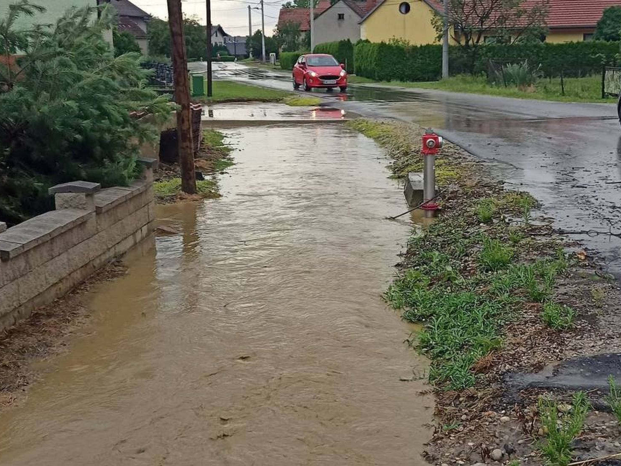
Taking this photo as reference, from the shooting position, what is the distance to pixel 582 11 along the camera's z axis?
5333cm

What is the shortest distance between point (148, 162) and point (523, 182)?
4637 mm

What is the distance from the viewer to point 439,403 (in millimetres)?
4451

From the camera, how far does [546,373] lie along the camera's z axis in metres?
4.35

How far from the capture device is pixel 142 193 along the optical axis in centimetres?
837

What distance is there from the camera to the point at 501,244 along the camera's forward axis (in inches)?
274

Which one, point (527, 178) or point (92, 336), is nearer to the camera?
point (92, 336)

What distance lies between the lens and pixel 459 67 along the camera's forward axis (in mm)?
46647

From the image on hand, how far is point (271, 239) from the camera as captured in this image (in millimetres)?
8479

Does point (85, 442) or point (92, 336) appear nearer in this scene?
point (85, 442)

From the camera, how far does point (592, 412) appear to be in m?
3.86

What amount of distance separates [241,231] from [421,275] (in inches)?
111

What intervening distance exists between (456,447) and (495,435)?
0.63ft

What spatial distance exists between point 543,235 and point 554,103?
18488mm

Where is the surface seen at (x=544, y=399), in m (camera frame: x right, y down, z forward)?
(1.15, 0.82, 4.01)

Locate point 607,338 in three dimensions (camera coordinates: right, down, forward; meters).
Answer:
(1.74, 0.62, 4.76)

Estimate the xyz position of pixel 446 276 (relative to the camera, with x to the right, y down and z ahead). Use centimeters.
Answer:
(108, 35, 647)

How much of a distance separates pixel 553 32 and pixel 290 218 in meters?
47.8

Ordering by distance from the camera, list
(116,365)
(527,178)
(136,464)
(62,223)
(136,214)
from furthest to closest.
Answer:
(527,178) > (136,214) > (62,223) > (116,365) > (136,464)

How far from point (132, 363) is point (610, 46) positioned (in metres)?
45.7

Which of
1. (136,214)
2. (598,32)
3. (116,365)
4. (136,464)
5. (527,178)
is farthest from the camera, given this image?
(598,32)

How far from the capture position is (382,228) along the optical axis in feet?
29.0

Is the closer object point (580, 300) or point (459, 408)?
point (459, 408)
